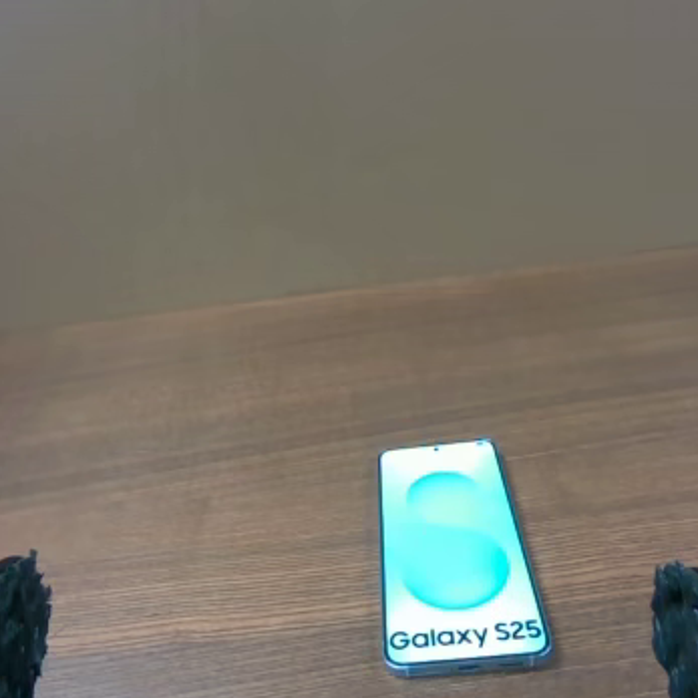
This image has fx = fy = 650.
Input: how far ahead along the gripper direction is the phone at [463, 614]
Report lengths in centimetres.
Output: 13.8 cm
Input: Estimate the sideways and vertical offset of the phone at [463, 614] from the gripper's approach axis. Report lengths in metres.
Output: Right 0.044 m / down 0.152 m
